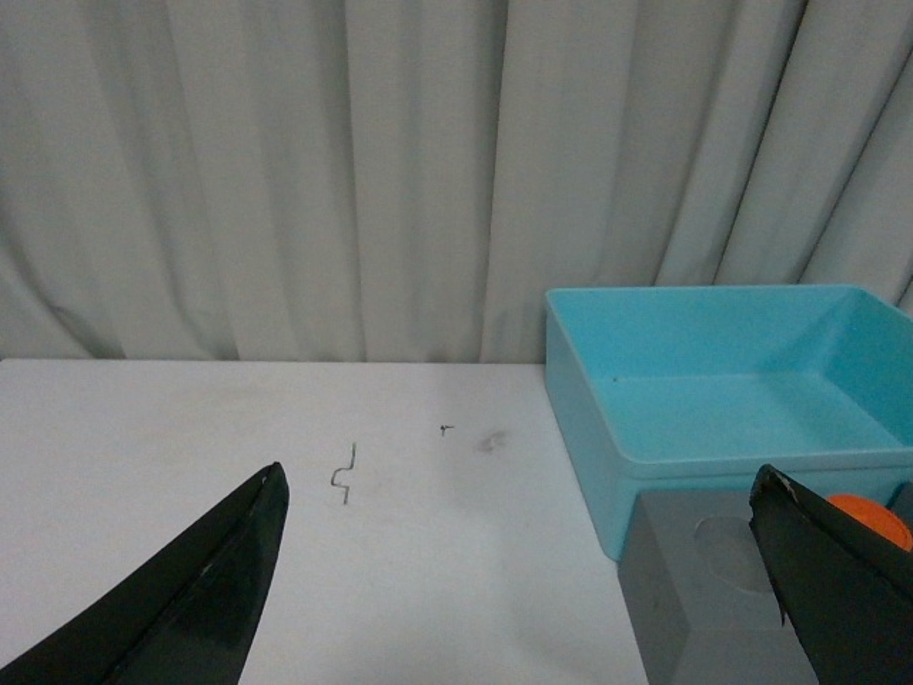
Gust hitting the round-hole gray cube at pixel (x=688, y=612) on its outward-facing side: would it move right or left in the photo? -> left
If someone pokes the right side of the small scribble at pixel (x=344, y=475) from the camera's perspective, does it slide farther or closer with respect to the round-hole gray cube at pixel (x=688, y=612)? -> farther
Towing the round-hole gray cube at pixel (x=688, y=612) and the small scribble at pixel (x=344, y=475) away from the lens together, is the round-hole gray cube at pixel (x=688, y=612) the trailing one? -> yes
